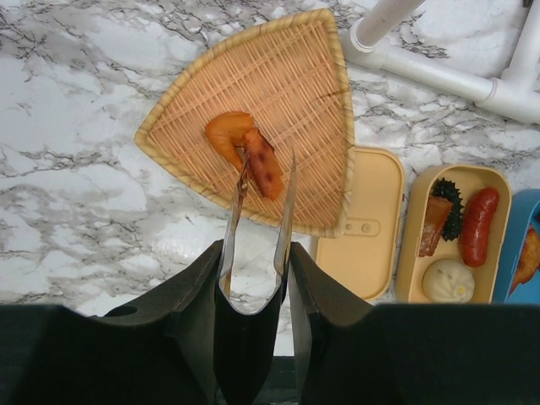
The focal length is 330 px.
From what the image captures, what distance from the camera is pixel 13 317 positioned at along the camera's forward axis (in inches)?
1.30

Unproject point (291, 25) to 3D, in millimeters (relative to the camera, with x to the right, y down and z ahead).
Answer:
(19, -182, 330)

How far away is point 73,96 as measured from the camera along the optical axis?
0.349 meters

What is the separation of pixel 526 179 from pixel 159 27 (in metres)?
0.472

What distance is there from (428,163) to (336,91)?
0.484 feet

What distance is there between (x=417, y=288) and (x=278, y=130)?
0.257 metres

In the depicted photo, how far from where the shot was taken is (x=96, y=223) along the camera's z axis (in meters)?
0.369

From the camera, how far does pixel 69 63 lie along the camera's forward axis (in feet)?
1.130

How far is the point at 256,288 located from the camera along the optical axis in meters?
0.397

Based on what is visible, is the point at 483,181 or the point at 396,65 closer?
the point at 396,65

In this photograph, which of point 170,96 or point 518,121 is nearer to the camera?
point 170,96

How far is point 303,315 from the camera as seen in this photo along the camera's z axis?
3.51 inches

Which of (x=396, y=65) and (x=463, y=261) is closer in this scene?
(x=396, y=65)

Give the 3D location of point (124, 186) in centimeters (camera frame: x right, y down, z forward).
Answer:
(-16.5, -2.2, 36.6)

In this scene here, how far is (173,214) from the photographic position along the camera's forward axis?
376 mm

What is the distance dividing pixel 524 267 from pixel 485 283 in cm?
6.3

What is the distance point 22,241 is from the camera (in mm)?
363
